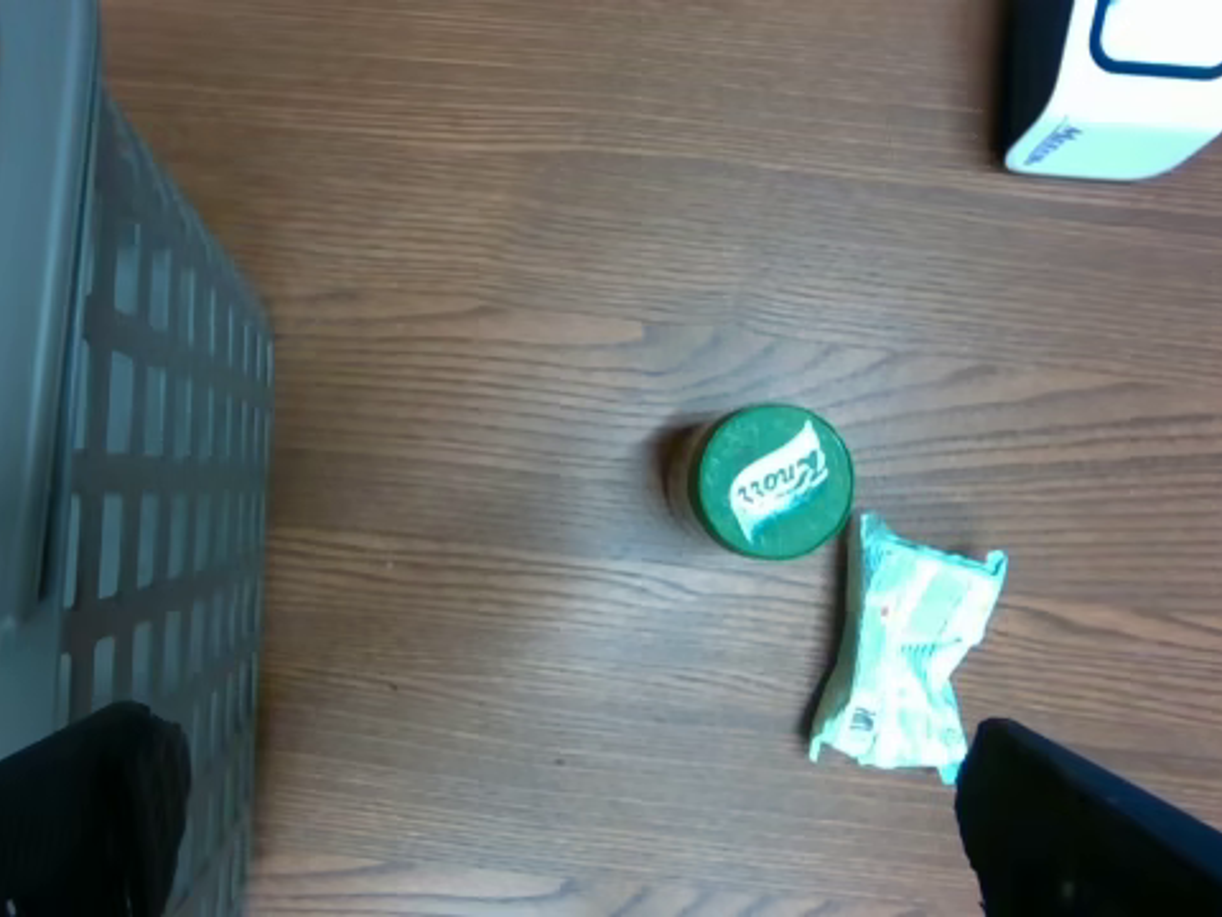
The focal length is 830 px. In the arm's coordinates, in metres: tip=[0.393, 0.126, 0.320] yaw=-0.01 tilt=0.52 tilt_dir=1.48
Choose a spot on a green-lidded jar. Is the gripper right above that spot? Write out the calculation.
Green-lidded jar: at (759, 482)
Going straight down, the gripper lands at: (531, 567)
Gap right in the picture ≈ 0.091 m
Gap up in the picture ≈ 0.041 m
Picture right, in the arm's axes = (cos(yaw), sin(yaw)) = (cos(-0.01), sin(-0.01)) = (1.000, -0.010)
Picture up, in the arm's axes = (-sin(yaw), cos(yaw)) = (0.010, 1.000)
Move = gap right * picture right + gap up * picture up = 0.091 * (1.000, -0.010) + 0.041 * (0.010, 1.000) = (0.091, 0.040) m
Target = tip + move = (0.393, 0.126) + (0.091, 0.040) = (0.484, 0.166) m
Distance to move = sqrt(0.091^2 + 0.040^2) = 0.099 m
Lined up (within 0.02 m)? 0.099 >= 0.02, so no
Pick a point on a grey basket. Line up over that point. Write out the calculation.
Grey basket: at (8, 334)
Going straight down, the gripper lands at: (531, 567)
Gap right in the picture ≈ -0.098 m
Gap up in the picture ≈ 0.059 m
Picture right, in the arm's axes = (cos(yaw), sin(yaw)) = (cos(-0.01), sin(-0.01)) = (1.000, -0.010)
Picture up, in the arm's axes = (-sin(yaw), cos(yaw)) = (0.010, 1.000)
Move = gap right * picture right + gap up * picture up = -0.098 * (1.000, -0.010) + 0.059 * (0.010, 1.000) = (-0.097, 0.060) m
Target = tip + move = (0.393, 0.126) + (-0.097, 0.060) = (0.296, 0.186) m
Distance to move = sqrt((-0.097)^2 + 0.060^2) = 0.114 m
Already lined up (within 0.02 m)? 0.114 >= 0.02, so no
